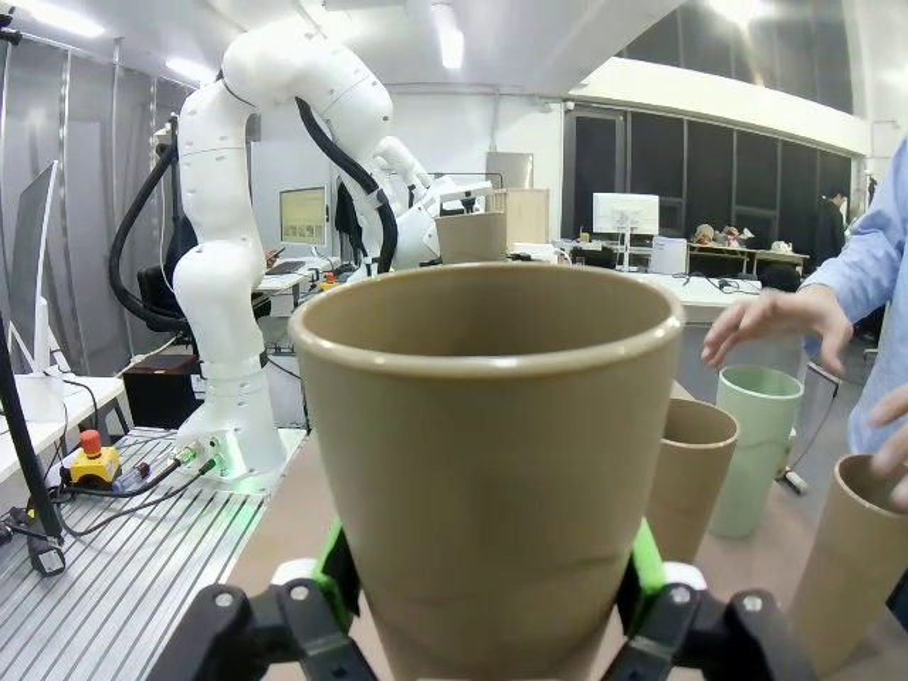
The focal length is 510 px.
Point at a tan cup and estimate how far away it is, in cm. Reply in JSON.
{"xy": [493, 524], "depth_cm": 7.7}
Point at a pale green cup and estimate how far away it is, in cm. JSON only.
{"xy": [761, 396], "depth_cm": 38.0}
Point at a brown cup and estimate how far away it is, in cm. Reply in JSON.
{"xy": [685, 524], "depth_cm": 32.4}
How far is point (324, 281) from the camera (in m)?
2.460
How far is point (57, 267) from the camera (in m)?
2.604
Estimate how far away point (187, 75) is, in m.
3.800
